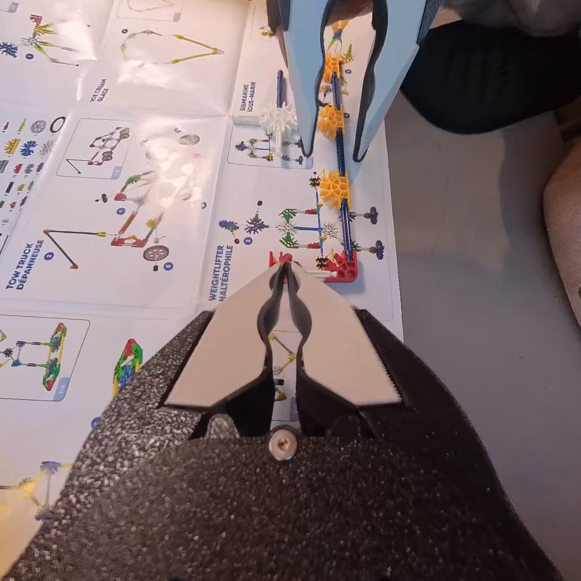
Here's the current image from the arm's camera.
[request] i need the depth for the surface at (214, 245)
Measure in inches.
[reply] approx. 7.3in
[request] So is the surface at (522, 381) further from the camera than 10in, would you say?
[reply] no
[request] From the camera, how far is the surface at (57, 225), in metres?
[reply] approx. 0.188m
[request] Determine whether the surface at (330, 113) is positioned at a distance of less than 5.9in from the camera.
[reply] no
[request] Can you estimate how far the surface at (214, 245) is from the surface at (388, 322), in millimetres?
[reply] approx. 138mm
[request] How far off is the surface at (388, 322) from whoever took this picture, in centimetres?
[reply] approx. 16.8cm
